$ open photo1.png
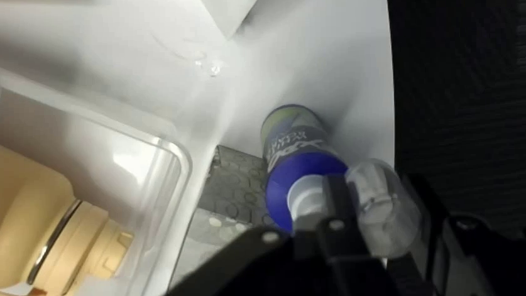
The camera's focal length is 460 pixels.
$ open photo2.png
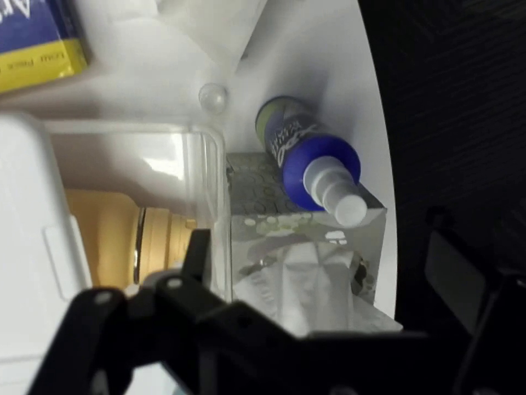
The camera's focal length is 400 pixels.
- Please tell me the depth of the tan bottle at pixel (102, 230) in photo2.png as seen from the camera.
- 313 mm.
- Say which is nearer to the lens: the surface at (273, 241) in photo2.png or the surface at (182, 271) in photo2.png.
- The surface at (182, 271) in photo2.png.
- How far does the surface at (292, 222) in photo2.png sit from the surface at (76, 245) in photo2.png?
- 146 mm.
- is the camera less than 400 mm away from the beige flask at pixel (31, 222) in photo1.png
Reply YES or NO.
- YES.
